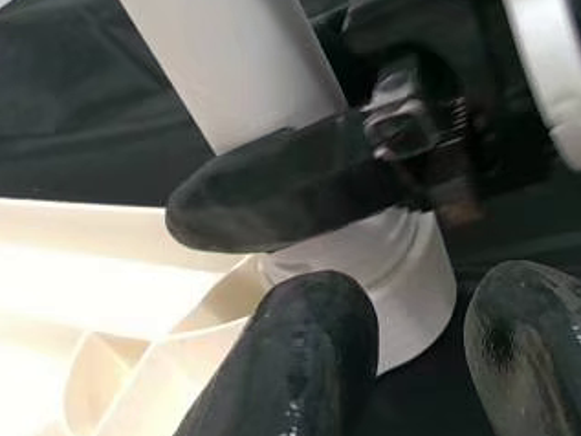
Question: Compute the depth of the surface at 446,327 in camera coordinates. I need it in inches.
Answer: 8.2 inches

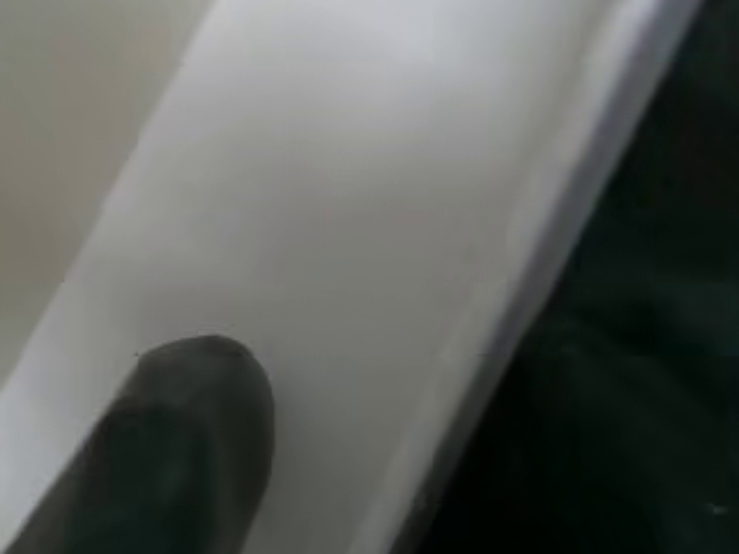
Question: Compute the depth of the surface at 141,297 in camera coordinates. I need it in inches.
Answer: 4.8 inches

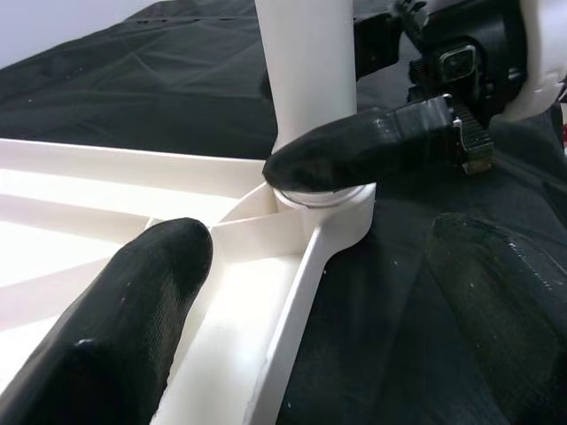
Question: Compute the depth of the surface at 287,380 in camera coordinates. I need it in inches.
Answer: 5.4 inches

